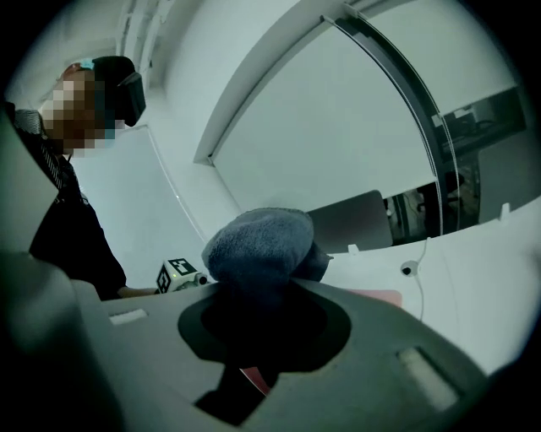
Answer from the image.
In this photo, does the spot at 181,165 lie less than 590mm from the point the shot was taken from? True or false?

false

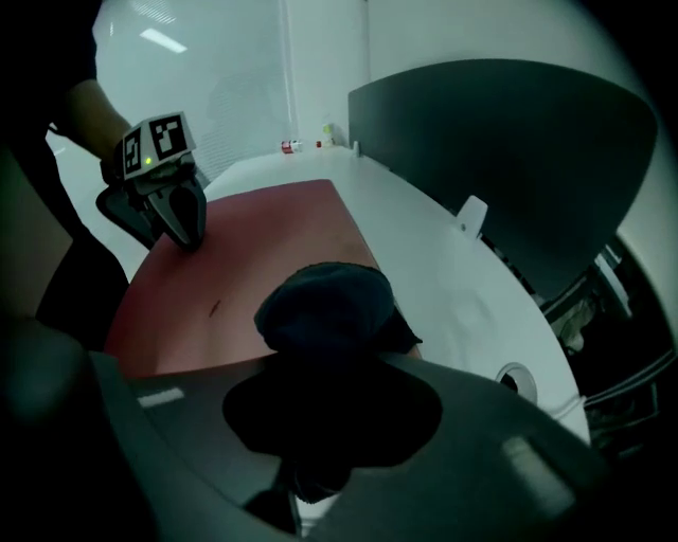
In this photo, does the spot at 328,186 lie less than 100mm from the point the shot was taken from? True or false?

false

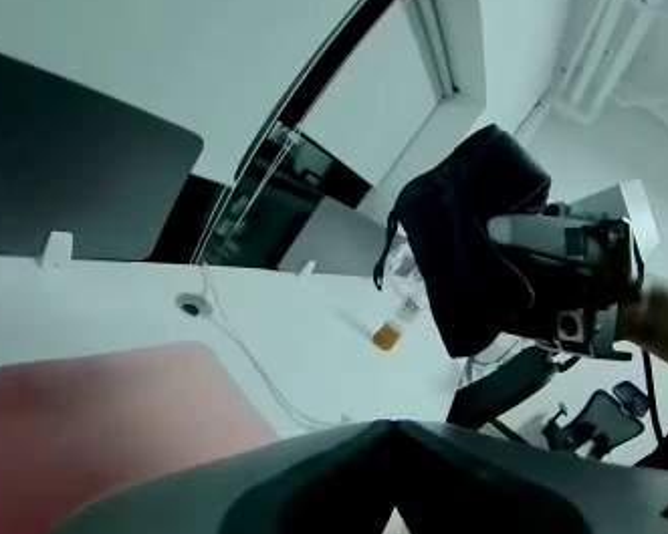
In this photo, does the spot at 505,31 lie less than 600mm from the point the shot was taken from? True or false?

false

